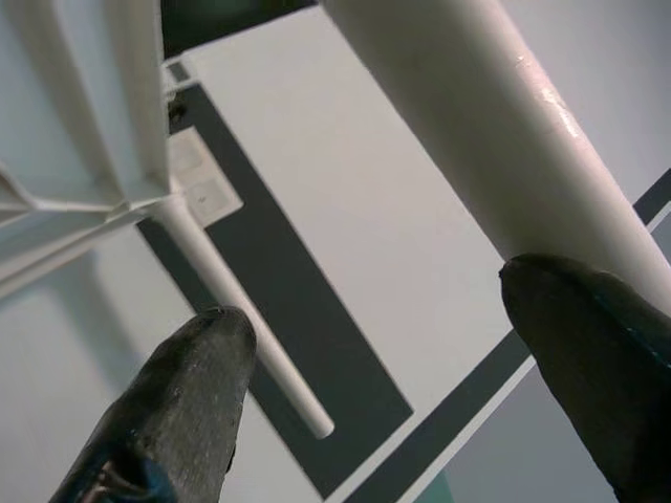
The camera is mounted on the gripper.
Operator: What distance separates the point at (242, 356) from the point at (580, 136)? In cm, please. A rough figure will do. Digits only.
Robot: 9
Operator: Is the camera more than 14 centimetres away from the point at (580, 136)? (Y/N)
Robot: N
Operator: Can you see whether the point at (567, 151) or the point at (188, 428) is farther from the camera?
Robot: point at (567, 151)
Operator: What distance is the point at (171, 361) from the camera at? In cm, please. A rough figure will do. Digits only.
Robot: 7
